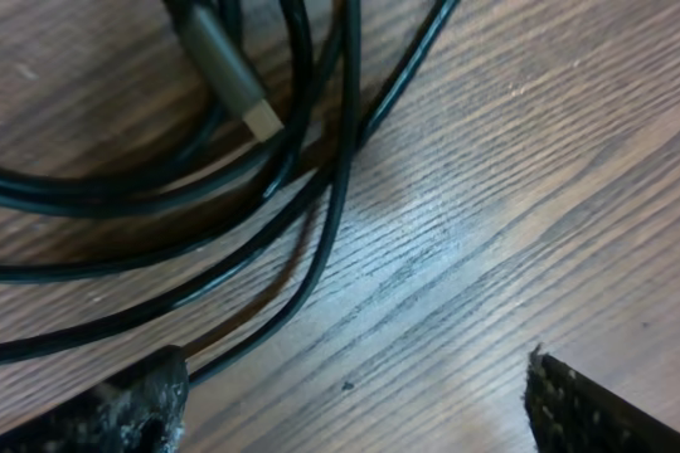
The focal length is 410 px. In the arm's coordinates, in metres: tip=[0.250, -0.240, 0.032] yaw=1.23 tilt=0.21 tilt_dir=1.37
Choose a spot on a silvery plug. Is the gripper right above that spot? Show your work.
Silvery plug: pixel (257, 116)
Going straight down, the gripper lands at: (333, 279)
Offset right in the picture ≈ -0.018 m
Offset up in the picture ≈ 0.055 m
Picture right, in the arm's axes = (cos(yaw), sin(yaw)) = (cos(1.23), sin(1.23)) = (0.334, 0.942)
Picture up, in the arm's axes = (-sin(yaw), cos(yaw)) = (-0.942, 0.334)
Move = offset right · picture right + offset up · picture up = -0.018 · (0.334, 0.942) + 0.055 · (-0.942, 0.334) = (-0.058, 0.001) m
Goal = tip + move = (0.250, -0.240) + (-0.058, 0.001) = (0.192, -0.239) m
Length of the move = √((-0.058)² + 0.001²) = 0.058 m
Lined up (within 0.02 m)? 0.058 ≥ 0.02, so no
